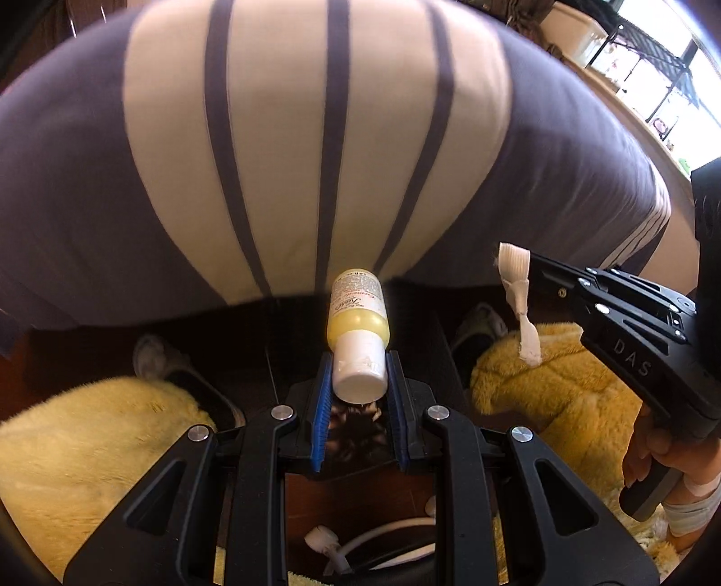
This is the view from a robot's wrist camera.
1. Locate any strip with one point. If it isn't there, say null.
(518, 289)
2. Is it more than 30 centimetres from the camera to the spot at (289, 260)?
No.
